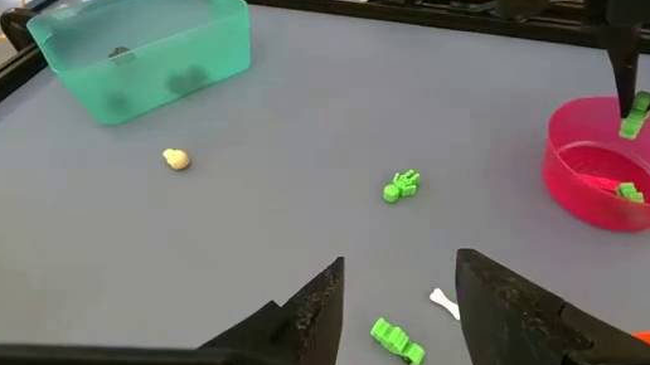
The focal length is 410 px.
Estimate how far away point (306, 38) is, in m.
0.487
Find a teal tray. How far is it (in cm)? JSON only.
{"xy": [149, 19], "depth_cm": 45.9}
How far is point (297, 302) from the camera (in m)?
0.073
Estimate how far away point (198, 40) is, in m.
0.394
